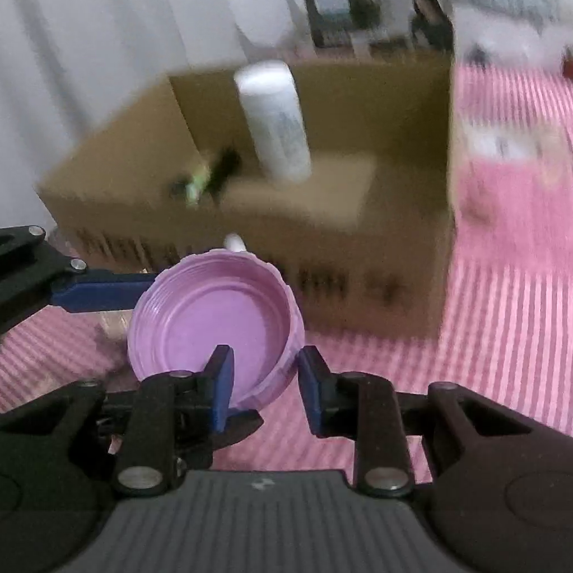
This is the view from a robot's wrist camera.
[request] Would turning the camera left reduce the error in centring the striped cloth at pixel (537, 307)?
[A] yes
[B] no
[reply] [B] no
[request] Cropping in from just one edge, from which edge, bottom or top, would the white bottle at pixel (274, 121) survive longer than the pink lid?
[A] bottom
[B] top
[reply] [A] bottom
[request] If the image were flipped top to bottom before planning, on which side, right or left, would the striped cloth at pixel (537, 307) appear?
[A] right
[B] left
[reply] [A] right
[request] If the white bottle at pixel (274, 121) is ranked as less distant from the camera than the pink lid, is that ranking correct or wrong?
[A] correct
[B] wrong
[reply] [B] wrong
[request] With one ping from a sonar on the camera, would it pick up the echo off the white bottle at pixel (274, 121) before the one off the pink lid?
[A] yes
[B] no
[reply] [B] no
